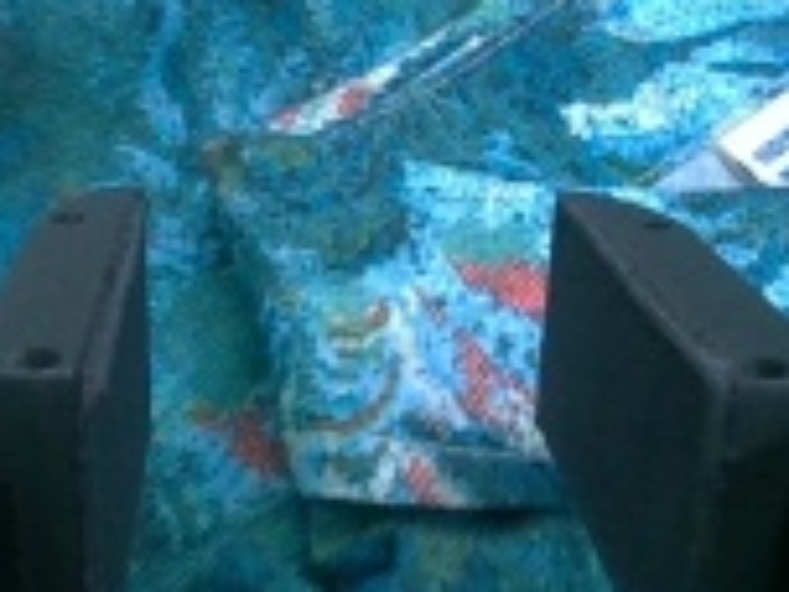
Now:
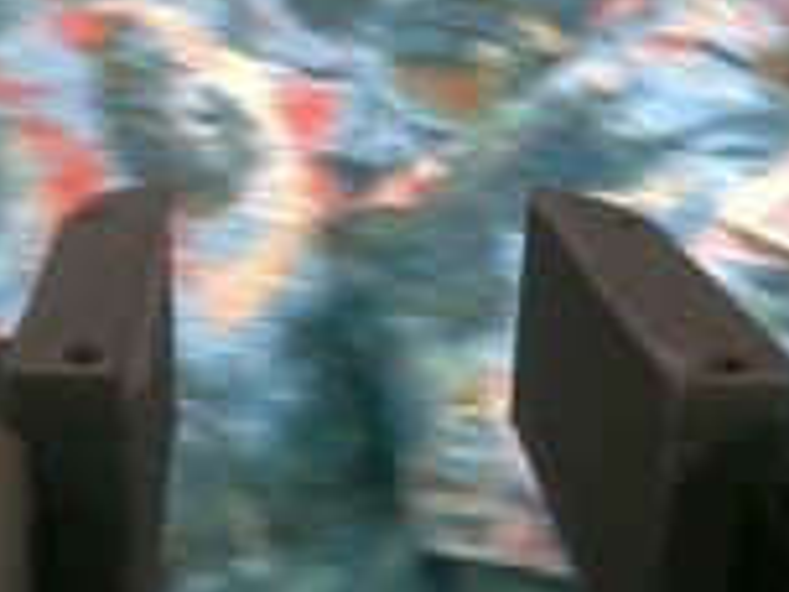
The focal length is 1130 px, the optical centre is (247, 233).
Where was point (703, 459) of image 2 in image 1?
on the gripper
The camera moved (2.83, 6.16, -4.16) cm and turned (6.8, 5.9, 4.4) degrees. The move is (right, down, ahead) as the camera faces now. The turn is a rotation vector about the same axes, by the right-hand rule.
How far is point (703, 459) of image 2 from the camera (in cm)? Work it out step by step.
In image 1: it moves with the camera, so can't triangulate
Estimated depth ≈ 7.4 cm
